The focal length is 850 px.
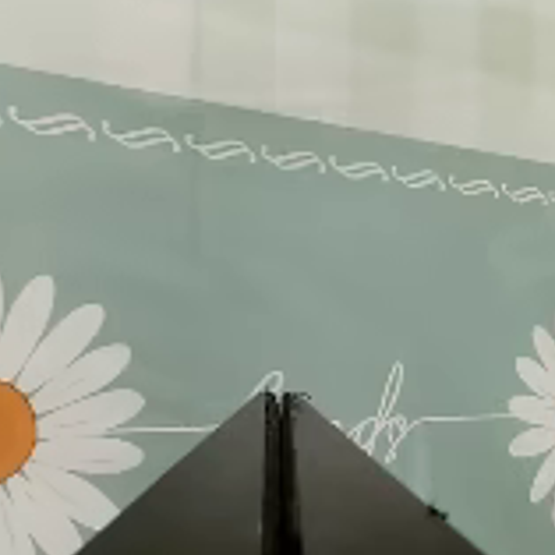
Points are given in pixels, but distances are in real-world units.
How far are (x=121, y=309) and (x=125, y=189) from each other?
46mm

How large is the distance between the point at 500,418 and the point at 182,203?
19.8 cm

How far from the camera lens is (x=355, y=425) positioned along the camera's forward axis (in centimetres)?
37.8

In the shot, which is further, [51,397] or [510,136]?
[510,136]

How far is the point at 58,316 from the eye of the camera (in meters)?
0.314

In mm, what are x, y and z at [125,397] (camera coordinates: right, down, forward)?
(-58, 46, 325)

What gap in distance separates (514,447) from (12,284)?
0.260m

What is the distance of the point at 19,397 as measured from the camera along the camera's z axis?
305mm

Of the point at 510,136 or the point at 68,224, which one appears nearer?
the point at 68,224

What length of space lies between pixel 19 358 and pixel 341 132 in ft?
0.564

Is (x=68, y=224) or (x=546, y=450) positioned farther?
(x=546, y=450)

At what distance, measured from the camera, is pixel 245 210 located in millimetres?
356

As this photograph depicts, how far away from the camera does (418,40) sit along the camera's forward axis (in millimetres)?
408

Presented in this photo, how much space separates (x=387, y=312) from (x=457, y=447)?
3.04 inches

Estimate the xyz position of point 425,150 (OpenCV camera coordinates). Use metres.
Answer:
(0.071, -0.061, 0.408)

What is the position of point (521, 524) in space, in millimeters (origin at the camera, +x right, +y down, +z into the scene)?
(123, 125, 425)

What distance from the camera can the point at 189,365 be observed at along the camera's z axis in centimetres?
33.9

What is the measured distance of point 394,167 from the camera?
397 mm

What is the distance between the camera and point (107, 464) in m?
0.320

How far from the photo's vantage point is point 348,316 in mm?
380

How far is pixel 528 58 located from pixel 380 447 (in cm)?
21.9
